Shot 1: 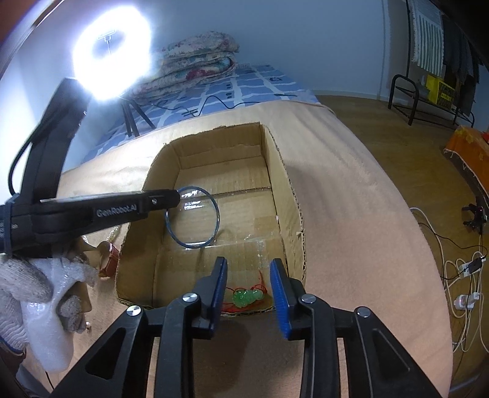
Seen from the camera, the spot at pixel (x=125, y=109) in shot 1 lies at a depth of 442mm.
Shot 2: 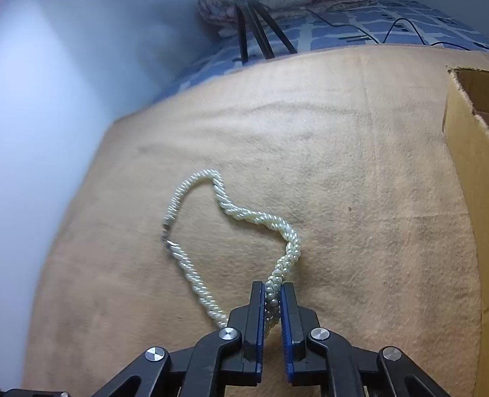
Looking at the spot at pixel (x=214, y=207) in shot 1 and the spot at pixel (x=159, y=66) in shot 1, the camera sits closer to the spot at pixel (x=214, y=207) in shot 1.
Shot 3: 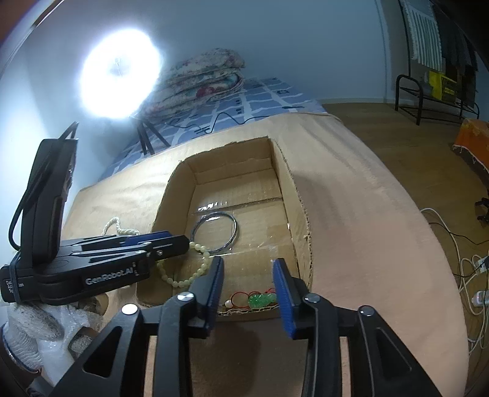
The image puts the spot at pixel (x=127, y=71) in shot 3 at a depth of 377mm.
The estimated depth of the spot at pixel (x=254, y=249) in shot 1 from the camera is 207mm.
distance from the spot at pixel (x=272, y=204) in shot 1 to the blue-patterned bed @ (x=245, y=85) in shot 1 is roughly 727mm
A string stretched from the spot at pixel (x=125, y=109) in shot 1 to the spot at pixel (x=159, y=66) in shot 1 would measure 587mm.
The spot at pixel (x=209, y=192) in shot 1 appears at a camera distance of 276mm.
